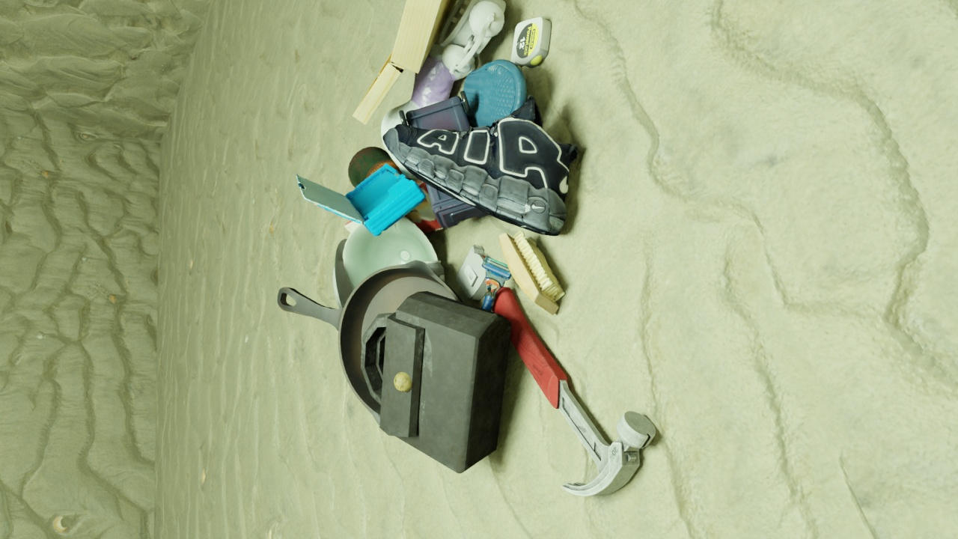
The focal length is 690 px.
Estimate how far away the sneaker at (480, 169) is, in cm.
84.0
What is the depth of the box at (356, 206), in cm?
101.3
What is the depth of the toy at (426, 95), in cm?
109.7
